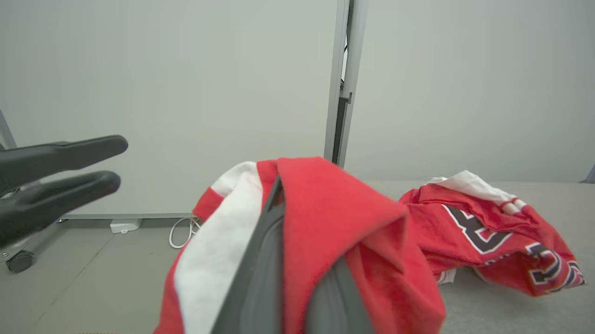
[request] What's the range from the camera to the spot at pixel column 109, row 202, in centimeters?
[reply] 76.5 centimeters
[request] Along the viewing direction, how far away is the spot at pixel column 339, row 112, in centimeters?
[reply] 70.0 centimeters
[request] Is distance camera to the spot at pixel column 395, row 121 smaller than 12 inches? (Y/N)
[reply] N
